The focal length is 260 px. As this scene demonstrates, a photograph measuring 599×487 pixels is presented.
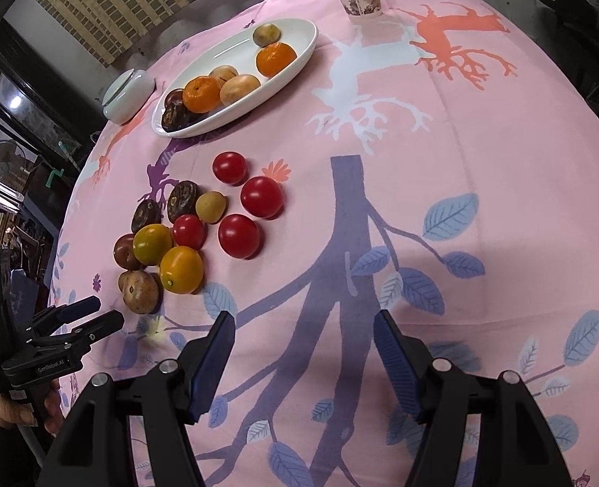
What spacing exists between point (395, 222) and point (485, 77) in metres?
0.182

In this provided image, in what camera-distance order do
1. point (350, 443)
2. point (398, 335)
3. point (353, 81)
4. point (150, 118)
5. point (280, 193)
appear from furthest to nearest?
point (150, 118)
point (353, 81)
point (280, 193)
point (350, 443)
point (398, 335)

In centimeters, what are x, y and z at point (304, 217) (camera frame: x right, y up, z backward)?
(0.3, 1.9, -18.7)

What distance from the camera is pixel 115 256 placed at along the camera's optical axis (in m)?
0.221

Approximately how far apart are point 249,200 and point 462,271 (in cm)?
15.2

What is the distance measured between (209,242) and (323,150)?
0.406ft

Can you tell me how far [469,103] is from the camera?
158 millimetres

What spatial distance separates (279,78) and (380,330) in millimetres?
233

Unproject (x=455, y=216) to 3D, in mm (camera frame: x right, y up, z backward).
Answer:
(101, 18, -143)

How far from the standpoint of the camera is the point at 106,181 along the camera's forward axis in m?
0.362

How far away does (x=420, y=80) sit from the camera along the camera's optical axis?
7.26 inches

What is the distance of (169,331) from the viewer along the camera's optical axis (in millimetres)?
200

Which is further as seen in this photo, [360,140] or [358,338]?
[360,140]

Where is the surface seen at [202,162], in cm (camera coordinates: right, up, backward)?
(-10.5, 8.8, -25.3)

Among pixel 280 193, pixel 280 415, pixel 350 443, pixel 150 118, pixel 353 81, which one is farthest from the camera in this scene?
pixel 150 118

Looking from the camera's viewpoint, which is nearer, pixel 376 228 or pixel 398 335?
pixel 398 335

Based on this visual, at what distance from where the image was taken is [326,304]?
0.160 m

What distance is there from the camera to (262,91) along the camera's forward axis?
213mm

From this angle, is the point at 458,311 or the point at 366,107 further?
the point at 366,107

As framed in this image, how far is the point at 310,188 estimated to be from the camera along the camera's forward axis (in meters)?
0.193

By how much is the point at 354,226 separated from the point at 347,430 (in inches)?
5.31

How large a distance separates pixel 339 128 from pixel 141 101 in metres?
0.486

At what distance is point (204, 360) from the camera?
0.257ft
